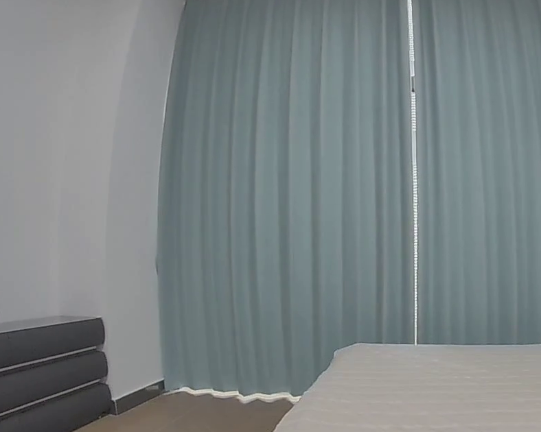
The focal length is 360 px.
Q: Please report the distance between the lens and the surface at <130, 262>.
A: 215.9 centimetres
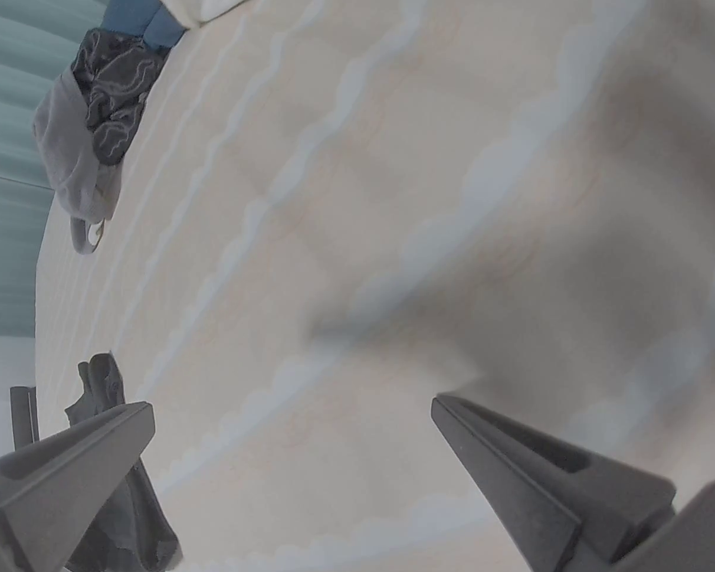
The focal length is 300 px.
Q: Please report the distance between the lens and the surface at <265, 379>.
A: 14.2 centimetres
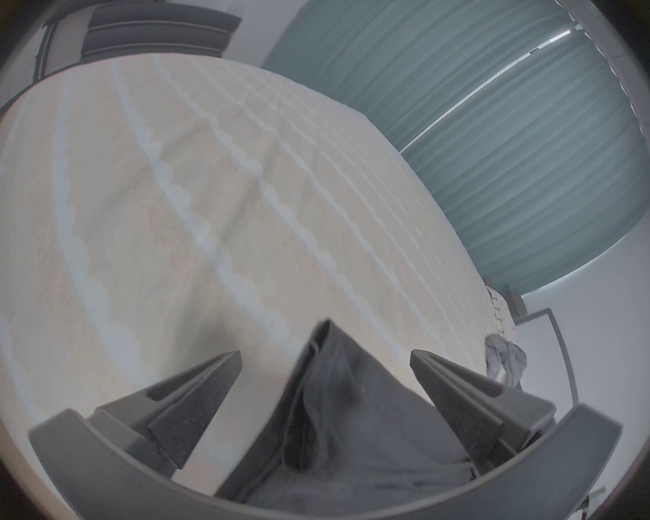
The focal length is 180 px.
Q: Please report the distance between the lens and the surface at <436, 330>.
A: 25.2 centimetres
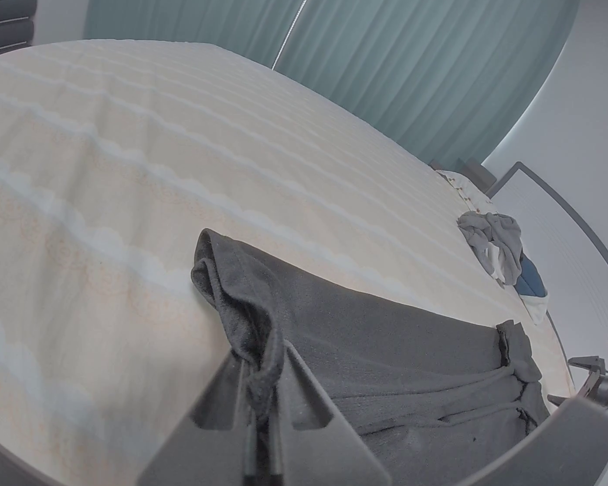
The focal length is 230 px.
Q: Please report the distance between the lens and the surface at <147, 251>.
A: 10.8 centimetres
